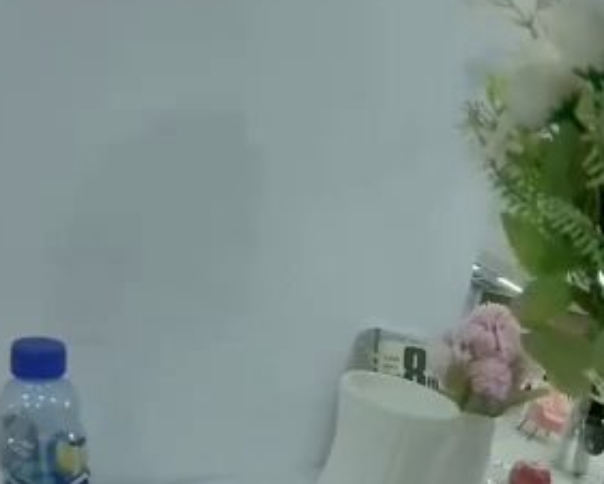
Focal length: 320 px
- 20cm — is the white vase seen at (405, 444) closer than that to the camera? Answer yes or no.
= yes
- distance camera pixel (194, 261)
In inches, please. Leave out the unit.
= 15.0
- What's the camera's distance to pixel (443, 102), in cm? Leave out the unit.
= 54.2
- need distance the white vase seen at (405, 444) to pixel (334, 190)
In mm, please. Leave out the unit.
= 361
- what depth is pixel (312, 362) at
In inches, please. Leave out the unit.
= 17.4
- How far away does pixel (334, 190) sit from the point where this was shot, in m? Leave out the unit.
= 0.456
